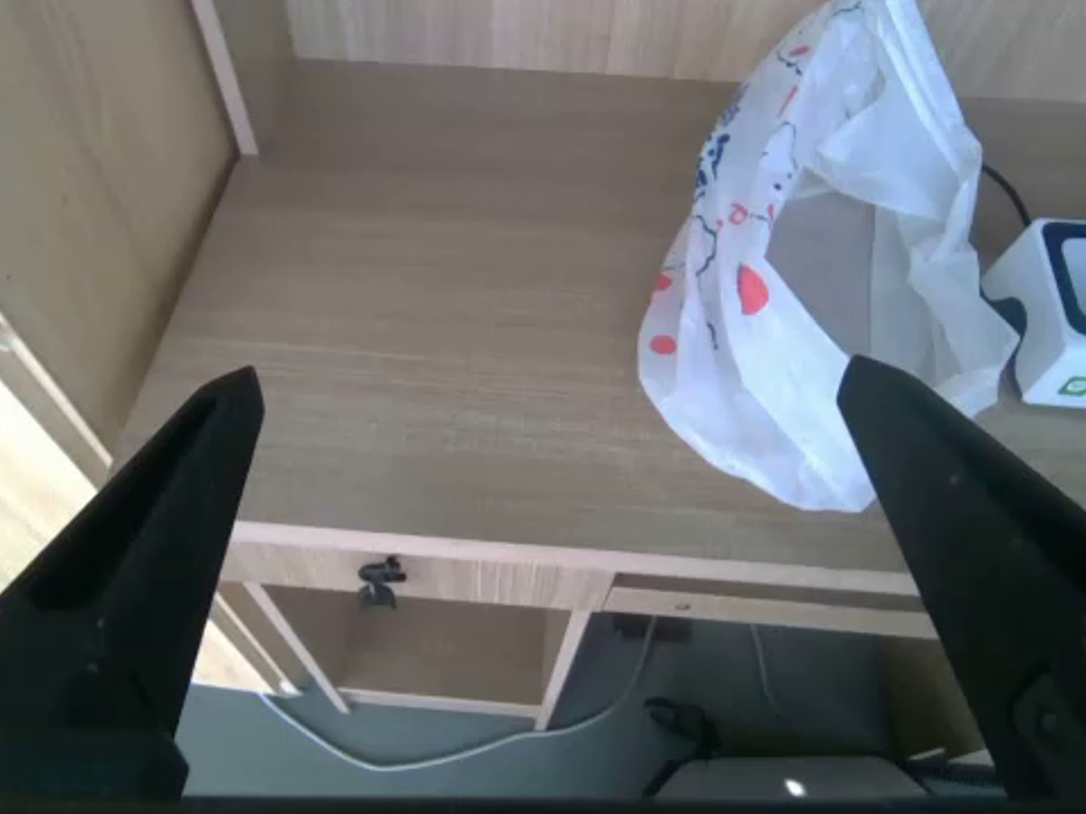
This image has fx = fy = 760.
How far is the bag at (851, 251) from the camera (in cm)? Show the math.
True size ≈ 19.4 cm
Endpoints: (695, 198), (978, 294)
Apparent size = √((978 − 695)² + (294 − 198)²) = 299 px
Depth = focal length × true size ÷ apparent size = 760 × 19.4 ÷ 299 = 49.3 cm
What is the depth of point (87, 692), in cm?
7.7
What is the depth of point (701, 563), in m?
0.421
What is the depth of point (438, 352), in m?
0.494
